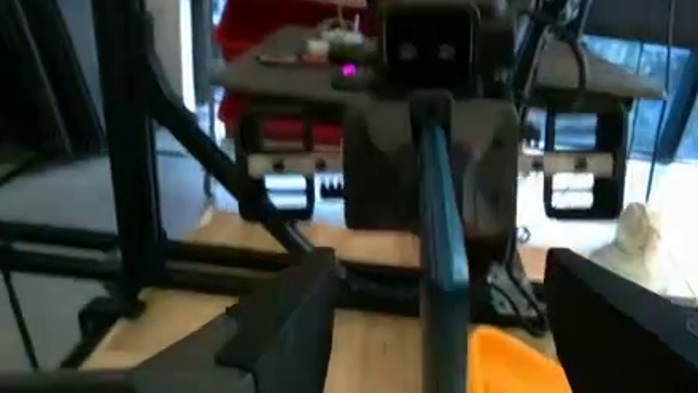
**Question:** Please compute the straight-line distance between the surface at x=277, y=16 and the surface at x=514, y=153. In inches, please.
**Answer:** Somewhere around 85.6 inches.

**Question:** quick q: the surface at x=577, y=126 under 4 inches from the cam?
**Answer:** No

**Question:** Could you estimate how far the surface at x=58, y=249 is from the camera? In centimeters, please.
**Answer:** Somewhere near 64.4 centimeters.

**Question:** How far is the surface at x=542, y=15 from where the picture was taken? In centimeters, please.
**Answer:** 48.1 centimeters.

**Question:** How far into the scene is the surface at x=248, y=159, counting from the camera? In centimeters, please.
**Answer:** The depth is 25.1 centimeters.

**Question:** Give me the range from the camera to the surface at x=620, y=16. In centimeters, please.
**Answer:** 311.9 centimeters or so.

